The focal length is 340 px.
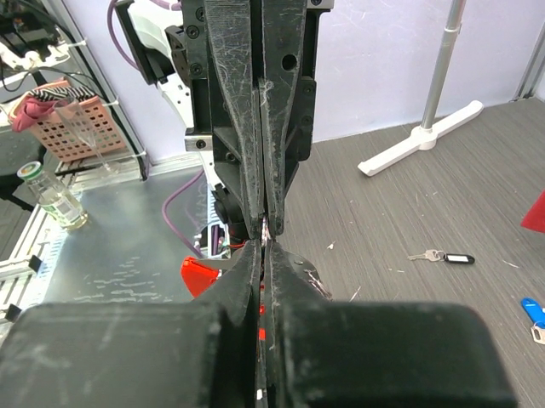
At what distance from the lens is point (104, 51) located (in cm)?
68.2

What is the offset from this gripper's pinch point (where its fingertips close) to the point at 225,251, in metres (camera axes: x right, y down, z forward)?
(-0.082, 0.067, 0.511)

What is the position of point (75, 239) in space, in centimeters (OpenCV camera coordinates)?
(-43.8, 7.1, 75.6)

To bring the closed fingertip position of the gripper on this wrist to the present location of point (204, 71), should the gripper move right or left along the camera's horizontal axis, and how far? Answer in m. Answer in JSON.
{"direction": "left", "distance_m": 0.032}

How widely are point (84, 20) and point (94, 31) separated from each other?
0.02 m

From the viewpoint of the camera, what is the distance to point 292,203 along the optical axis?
28.33 inches

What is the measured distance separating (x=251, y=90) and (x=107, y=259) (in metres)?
0.65

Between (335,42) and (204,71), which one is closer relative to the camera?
(204,71)

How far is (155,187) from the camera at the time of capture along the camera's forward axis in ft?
2.73

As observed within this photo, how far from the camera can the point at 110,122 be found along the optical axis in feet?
2.92

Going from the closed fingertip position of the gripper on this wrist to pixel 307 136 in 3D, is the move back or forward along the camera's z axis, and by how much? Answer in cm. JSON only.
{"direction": "forward", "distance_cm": 5.7}

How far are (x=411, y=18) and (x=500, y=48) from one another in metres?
0.25

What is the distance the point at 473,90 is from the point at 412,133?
0.847ft

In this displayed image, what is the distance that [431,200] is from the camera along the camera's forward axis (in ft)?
2.16

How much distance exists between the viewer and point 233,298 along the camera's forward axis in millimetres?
82

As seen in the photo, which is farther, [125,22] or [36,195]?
[36,195]

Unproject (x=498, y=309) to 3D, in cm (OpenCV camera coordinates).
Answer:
(34.6, 15.3, 49.7)

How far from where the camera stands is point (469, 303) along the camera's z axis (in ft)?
1.67

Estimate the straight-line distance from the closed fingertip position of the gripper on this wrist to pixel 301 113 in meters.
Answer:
0.09

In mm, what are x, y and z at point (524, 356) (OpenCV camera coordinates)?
(348, 203, 451)

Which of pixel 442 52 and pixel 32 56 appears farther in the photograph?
pixel 32 56

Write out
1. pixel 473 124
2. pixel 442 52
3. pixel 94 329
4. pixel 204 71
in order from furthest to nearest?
pixel 473 124 > pixel 442 52 > pixel 204 71 > pixel 94 329

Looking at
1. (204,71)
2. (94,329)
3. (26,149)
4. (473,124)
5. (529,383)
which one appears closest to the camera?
(94,329)

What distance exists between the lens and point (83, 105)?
84.1 centimetres

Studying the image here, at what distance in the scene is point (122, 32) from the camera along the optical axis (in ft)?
1.97

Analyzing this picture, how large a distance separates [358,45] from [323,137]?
0.24 metres

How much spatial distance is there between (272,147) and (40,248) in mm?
808
